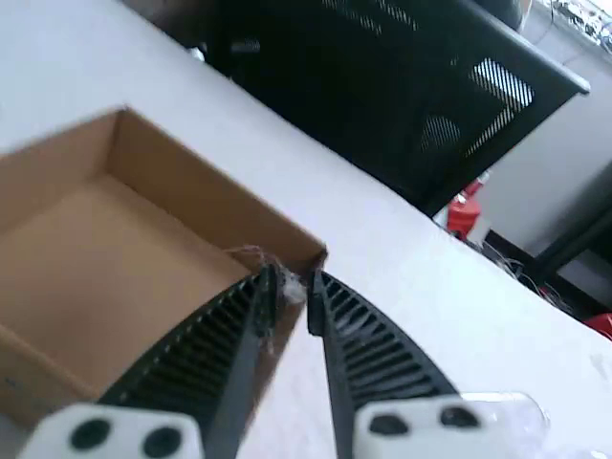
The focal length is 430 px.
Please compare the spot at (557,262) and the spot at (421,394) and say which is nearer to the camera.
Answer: the spot at (421,394)
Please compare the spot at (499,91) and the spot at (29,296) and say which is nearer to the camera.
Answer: the spot at (29,296)
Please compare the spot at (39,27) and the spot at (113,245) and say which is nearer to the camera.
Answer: the spot at (113,245)
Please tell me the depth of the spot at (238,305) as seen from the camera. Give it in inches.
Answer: roughly 4.6 inches
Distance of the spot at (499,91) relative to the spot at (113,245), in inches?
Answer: roughly 16.5 inches
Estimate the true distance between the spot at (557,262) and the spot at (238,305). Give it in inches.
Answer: roughly 74.8 inches
